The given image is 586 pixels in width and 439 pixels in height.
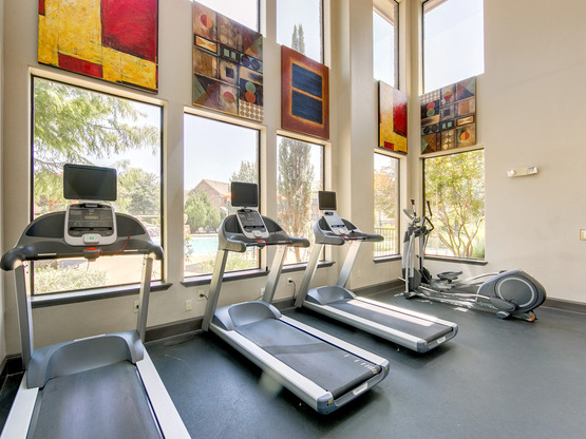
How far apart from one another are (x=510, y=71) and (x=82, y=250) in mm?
6778

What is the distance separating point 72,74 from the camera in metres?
2.66

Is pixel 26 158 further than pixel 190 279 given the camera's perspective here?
No

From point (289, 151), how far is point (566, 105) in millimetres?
4326

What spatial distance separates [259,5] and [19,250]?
14.7 ft

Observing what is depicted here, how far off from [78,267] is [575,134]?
694cm

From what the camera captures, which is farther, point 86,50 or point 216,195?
point 216,195

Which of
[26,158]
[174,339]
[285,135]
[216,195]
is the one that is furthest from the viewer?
[285,135]

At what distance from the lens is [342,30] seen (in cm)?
505

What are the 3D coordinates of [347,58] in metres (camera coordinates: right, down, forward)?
(0.97, -2.89, 4.95)

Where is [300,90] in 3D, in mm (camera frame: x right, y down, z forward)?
(111, -2145, 4546)

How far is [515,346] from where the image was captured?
316 cm

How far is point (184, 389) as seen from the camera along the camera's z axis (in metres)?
2.24

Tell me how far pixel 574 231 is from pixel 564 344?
203 centimetres

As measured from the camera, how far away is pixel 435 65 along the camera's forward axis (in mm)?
6113

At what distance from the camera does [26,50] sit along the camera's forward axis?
2.46 meters

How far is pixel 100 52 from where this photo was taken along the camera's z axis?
2798 mm

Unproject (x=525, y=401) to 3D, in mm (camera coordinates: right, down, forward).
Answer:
(1795, 1412, 2188)

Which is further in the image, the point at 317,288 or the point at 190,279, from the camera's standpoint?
the point at 317,288

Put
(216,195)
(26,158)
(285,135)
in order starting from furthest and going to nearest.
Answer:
(285,135), (216,195), (26,158)

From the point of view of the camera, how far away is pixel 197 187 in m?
3.59

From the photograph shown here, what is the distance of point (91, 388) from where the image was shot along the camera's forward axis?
198cm

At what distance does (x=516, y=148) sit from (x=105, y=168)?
6.09 metres
